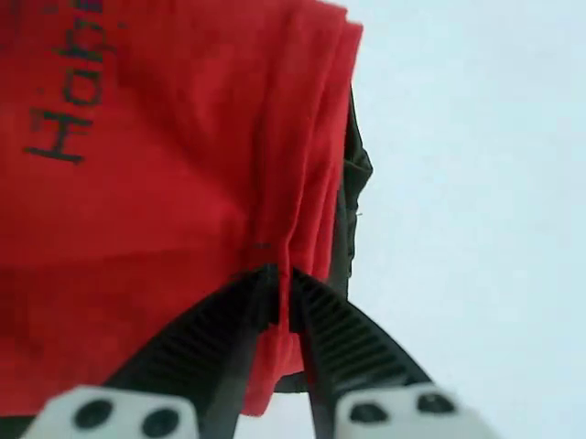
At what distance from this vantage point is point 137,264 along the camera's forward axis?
0.127m

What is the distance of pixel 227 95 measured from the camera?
0.133 m

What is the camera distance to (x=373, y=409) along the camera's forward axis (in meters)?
0.077

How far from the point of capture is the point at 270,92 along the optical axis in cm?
13.0

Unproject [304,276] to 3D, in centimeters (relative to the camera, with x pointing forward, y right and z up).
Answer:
(12.7, 0.1, -1.8)

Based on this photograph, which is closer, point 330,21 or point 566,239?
point 330,21

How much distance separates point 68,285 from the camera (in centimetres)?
12.1

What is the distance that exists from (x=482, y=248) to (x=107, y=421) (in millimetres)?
205

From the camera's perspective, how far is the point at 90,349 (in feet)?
0.408

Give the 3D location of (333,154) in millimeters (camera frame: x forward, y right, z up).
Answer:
(132, 10, 21)

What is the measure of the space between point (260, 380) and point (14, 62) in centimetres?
13.0

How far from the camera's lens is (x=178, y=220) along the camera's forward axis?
13.2 cm

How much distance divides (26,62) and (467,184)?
0.204 m

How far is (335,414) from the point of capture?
2.97 inches

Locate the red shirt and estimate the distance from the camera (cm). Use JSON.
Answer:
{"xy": [146, 200], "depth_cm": 13.0}

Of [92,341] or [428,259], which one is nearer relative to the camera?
[92,341]

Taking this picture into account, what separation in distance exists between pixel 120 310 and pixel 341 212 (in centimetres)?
8.1

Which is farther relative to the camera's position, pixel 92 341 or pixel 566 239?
pixel 566 239
